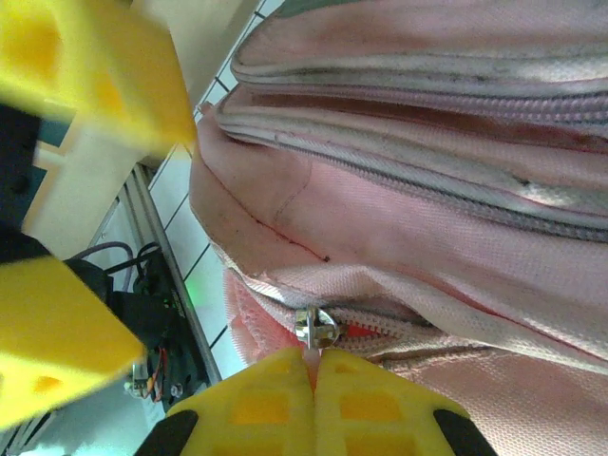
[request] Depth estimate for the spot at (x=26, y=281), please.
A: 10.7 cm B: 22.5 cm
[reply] A
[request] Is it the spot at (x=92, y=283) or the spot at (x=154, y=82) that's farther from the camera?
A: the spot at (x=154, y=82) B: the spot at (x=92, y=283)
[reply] B
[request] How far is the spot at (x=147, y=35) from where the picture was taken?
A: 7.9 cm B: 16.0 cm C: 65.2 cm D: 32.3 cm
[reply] A
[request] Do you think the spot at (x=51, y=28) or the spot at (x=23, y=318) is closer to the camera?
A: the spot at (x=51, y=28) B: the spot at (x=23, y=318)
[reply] A
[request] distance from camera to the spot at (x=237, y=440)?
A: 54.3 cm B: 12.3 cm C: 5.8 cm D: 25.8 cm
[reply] C
